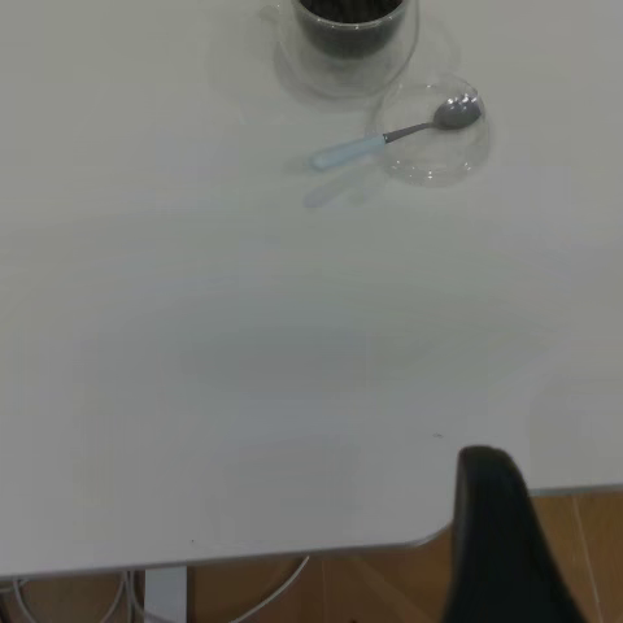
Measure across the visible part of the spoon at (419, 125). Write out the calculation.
Physical size ≈ 13.0 cm
Opposite edges: (310, 162), (479, 106)
Apparent size = √((479 − 310)² + (162 − 106)²) = 178 px
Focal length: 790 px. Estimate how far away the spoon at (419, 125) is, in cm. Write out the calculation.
Distance from the camera = focal length × physical size / apparent size = 790 × 13.0 / 178 = 57.7 cm
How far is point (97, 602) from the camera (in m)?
1.228
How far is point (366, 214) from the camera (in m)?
0.550
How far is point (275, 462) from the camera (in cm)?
47.8
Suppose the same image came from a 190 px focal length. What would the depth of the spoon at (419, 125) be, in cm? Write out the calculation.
Distance from the camera = focal length × physical size / apparent size = 190 × 13.0 / 178 = 13.9 cm
